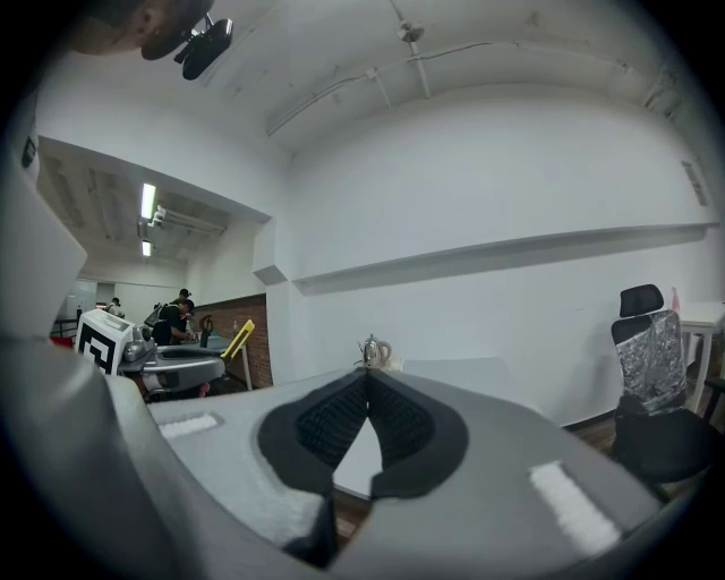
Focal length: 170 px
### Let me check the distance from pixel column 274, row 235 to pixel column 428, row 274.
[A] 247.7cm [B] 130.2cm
B

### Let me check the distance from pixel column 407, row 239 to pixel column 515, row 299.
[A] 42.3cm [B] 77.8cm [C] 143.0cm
B

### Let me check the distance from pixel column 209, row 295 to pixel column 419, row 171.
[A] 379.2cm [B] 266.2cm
A

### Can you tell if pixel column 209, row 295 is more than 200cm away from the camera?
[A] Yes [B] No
A

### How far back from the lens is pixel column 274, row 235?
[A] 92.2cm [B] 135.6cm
B

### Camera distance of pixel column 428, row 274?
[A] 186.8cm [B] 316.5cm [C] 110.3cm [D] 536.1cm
C

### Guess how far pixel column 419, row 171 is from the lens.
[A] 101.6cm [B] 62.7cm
A

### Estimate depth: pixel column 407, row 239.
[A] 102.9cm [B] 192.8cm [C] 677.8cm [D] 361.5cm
A

